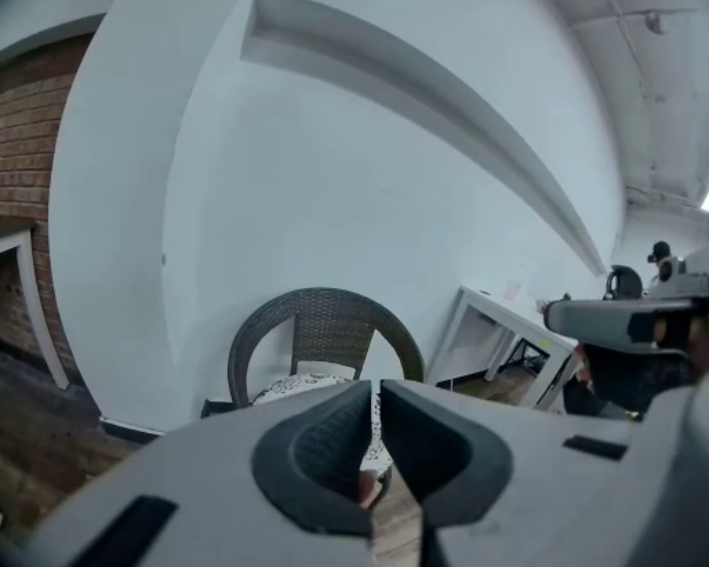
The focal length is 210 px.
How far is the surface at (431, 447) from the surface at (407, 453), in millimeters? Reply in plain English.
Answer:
Straight-line distance, the surface at (431, 447) to the surface at (407, 453): 21 millimeters.
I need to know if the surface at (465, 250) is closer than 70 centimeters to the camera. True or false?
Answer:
False.
